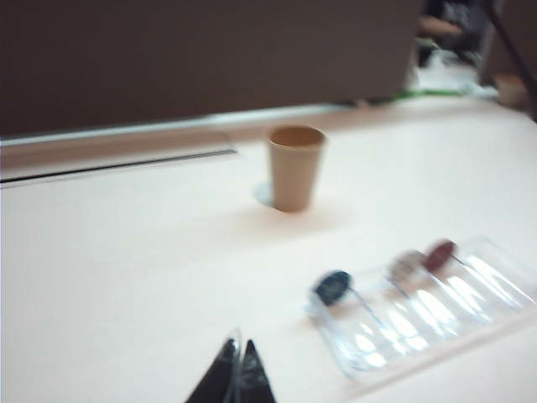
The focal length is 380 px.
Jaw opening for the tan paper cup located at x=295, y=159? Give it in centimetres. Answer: Probably around 5.4 cm.
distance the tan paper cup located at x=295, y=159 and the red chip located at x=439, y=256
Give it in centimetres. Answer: The distance is about 17.7 cm.
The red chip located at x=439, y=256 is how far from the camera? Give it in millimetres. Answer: Maybe 373 mm.
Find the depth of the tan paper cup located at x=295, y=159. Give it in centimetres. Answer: Roughly 42.1 cm.
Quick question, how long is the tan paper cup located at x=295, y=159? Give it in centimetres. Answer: Roughly 10.5 cm at its longest.
